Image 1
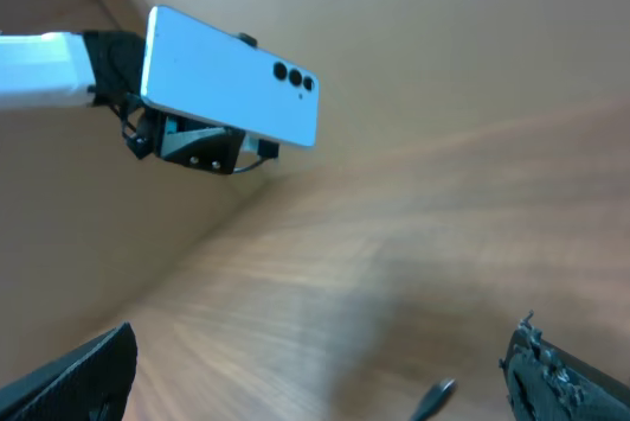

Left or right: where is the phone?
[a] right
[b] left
[b]
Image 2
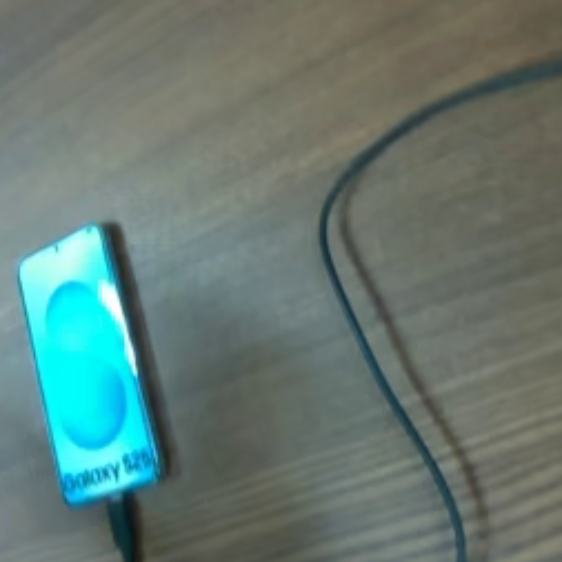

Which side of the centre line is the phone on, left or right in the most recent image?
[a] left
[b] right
[a]
